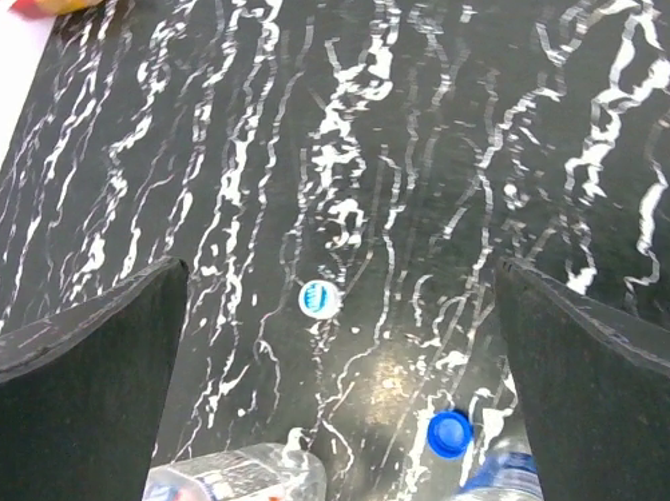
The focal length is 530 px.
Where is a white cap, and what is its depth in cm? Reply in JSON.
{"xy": [318, 297], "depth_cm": 42.2}
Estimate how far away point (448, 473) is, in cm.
36.2
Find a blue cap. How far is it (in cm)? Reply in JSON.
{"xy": [448, 430], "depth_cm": 36.7}
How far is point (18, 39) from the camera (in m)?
0.72
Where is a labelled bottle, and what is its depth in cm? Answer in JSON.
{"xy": [502, 493], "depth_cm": 21.7}
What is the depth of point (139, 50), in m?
0.63
